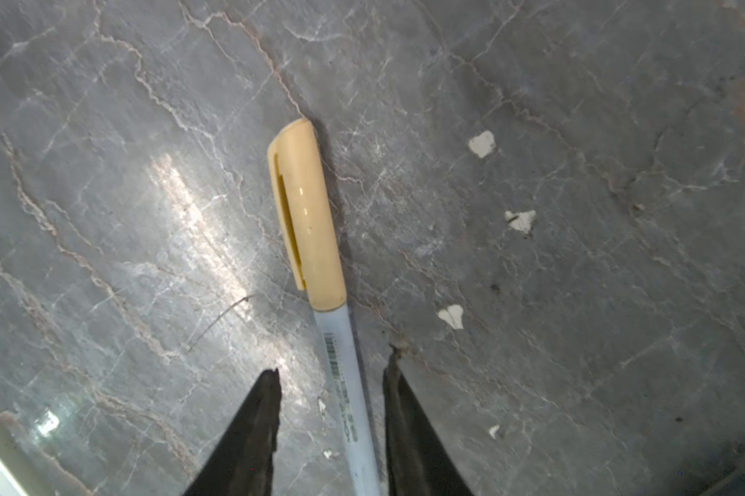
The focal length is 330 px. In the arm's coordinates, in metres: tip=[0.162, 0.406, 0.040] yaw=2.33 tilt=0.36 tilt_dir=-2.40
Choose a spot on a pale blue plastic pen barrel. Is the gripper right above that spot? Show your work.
Pale blue plastic pen barrel: at (343, 374)
Going straight down, the gripper lands at: (323, 349)
Error right in the picture ≈ 0.007 m
Error up in the picture ≈ -0.009 m
Picture right, in the arm's axes = (cos(yaw), sin(yaw)) = (cos(2.33), sin(2.33)) = (-0.688, 0.725)
Picture up, in the arm's axes = (-sin(yaw), cos(yaw)) = (-0.725, -0.688)
Move = error right × picture right + error up × picture up = 0.007 × (-0.688, 0.725) + (-0.009) × (-0.725, -0.688) = (0.002, 0.011) m
Goal = tip + move = (0.162, 0.406) + (0.002, 0.011) = (0.164, 0.417) m
Distance to move = √(0.002² + 0.011²) = 0.011 m
Lined up (within 0.02 m)? 0.011 < 0.02, so yes
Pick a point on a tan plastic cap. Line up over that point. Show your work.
Tan plastic cap: at (294, 162)
Going straight down, the gripper lands at: (323, 349)
Error right in the picture ≈ -0.009 m
Error up in the picture ≈ 0.061 m
Picture right, in the arm's axes = (cos(yaw), sin(yaw)) = (cos(2.33), sin(2.33)) = (-0.688, 0.725)
Picture up, in the arm's axes = (-sin(yaw), cos(yaw)) = (-0.725, -0.688)
Move = error right × picture right + error up × picture up = -0.009 × (-0.688, 0.725) + 0.061 × (-0.725, -0.688) = (-0.038, -0.048) m
Goal = tip + move = (0.162, 0.406) + (-0.038, -0.048) = (0.124, 0.358) m
Distance to move = √((-0.038)² + (-0.048)²) = 0.061 m
Lined up before the move (within 0.02 m)? 0.061 ≥ 0.02, so no
